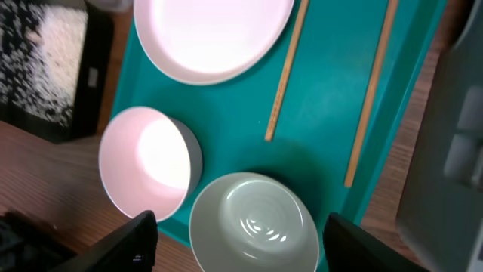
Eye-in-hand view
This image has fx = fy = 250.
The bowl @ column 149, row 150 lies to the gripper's left.
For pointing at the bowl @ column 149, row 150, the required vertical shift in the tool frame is down.
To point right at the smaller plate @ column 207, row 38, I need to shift 4cm left and 6cm up.
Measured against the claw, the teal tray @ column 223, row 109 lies left.
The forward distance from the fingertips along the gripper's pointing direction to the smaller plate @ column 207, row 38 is 22cm.
